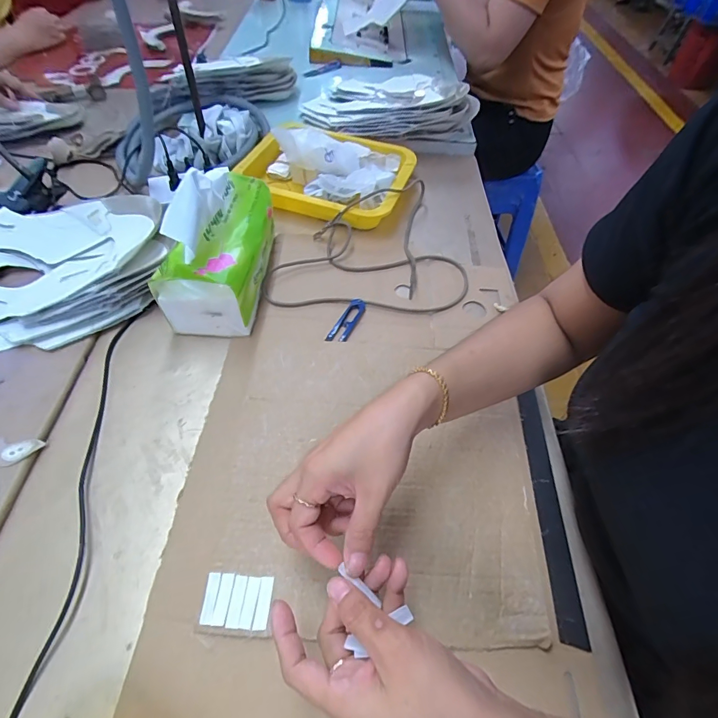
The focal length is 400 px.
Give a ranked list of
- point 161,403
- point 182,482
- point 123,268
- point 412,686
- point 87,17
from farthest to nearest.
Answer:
point 87,17 > point 123,268 > point 161,403 > point 182,482 > point 412,686

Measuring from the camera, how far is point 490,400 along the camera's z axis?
347mm

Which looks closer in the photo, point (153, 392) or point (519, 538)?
point (519, 538)

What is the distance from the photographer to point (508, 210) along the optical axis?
120.1cm

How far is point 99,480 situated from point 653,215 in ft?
1.618

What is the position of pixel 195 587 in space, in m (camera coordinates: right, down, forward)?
(-0.135, 0.188, 0.331)

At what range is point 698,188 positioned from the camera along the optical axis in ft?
0.690

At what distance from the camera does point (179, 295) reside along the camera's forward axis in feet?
1.411

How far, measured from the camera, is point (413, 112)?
68.2 centimetres

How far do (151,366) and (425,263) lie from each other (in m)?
0.378

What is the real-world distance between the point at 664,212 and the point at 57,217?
66.4 cm

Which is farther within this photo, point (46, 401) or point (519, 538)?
point (46, 401)

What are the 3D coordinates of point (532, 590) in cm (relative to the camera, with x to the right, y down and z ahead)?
(14.4, 19.2, 33.3)

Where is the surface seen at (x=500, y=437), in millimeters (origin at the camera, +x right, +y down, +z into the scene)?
(146, 81, 413)

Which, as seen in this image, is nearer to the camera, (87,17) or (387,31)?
(387,31)

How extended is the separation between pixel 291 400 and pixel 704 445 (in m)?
0.335

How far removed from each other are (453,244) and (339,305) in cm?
20.9

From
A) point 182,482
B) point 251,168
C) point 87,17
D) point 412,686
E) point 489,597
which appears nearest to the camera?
point 412,686

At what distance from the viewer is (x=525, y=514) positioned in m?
0.368

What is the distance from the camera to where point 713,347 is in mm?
182

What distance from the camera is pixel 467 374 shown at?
0.325 m

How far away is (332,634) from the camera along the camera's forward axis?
0.840 feet

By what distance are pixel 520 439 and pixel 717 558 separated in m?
0.228
